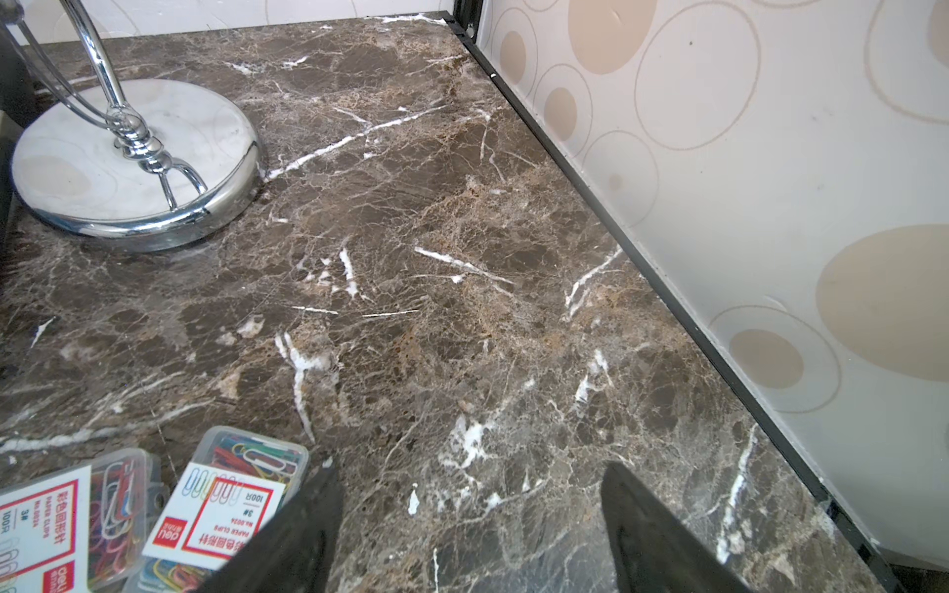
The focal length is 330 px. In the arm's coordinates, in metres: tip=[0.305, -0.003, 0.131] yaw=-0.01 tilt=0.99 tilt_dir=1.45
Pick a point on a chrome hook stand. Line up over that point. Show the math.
Chrome hook stand: pixel (133, 159)
Where the gripper would land: (441, 490)
Error right in the picture ≈ -0.228 m
Error up in the picture ≈ 0.185 m
Picture right, in the arm's axes = (cos(yaw), sin(yaw)) = (cos(-0.01), sin(-0.01)) = (1.000, -0.010)
Picture up, in the arm's axes = (-sin(yaw), cos(yaw)) = (0.010, 1.000)
Move = error right * picture right + error up * picture up = -0.228 * (1.000, -0.010) + 0.185 * (0.010, 1.000) = (-0.226, 0.187) m
New position = tip + move = (0.305, -0.003) + (-0.226, 0.187) = (0.079, 0.184) m
Distance to move = sqrt((-0.226)^2 + 0.187^2) = 0.293 m
Already lined up (within 0.02 m)? 0.293 >= 0.02, so no
